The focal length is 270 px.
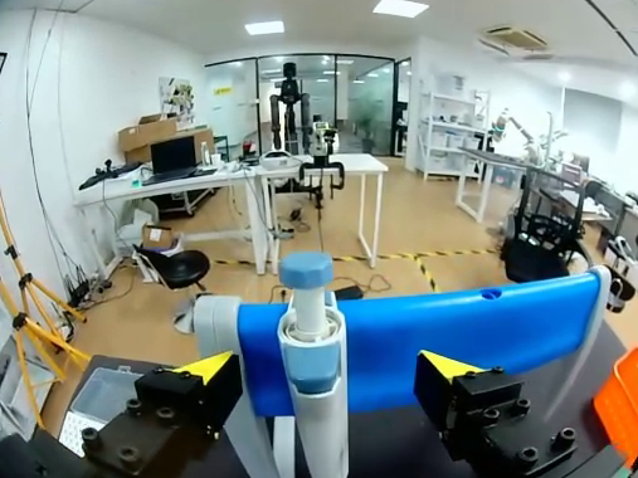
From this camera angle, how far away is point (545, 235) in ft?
3.947

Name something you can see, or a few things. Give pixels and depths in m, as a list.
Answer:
- blue stand [477, 326]: 0.120 m

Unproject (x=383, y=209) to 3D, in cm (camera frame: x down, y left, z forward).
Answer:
(-33.3, -71.0, 290.5)

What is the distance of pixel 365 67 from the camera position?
463.3 cm

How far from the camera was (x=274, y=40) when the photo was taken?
13.569ft

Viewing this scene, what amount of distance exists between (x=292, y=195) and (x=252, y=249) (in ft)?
4.329

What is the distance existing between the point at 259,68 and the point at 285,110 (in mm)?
2973

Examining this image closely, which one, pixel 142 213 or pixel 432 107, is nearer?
pixel 142 213

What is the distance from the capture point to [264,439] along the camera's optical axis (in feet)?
0.436

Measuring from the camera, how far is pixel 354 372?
0.404 ft

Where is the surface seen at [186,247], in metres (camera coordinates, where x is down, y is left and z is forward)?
(0.060, 1.218, 2.254)

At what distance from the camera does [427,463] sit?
0.732ft

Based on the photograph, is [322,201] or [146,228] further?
[322,201]

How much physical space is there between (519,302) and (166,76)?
455.5 centimetres

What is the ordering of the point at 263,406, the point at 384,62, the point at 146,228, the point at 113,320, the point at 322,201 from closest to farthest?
the point at 263,406, the point at 113,320, the point at 146,228, the point at 322,201, the point at 384,62

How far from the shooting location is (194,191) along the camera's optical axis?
288.0cm

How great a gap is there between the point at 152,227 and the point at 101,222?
3.012 feet

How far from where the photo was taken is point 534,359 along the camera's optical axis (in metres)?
0.130
